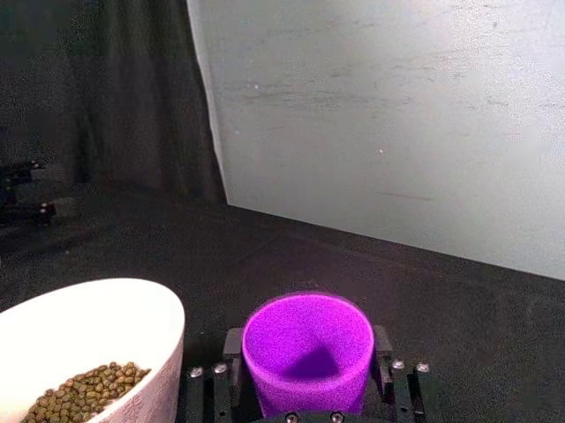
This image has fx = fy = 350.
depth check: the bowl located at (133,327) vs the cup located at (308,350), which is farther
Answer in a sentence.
Between the bowl located at (133,327) and the cup located at (308,350), the object deeper in the scene is the bowl.
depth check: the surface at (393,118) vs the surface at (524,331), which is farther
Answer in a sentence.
Between the surface at (393,118) and the surface at (524,331), the object deeper in the scene is the surface at (393,118).
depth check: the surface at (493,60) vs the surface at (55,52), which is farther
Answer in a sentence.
Between the surface at (493,60) and the surface at (55,52), the object deeper in the scene is the surface at (55,52).
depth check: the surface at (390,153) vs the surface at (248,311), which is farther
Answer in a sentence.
Between the surface at (390,153) and the surface at (248,311), the object deeper in the scene is the surface at (390,153).
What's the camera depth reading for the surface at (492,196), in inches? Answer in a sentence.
From the viewpoint of this photo, the surface at (492,196) is 23.6 inches away.
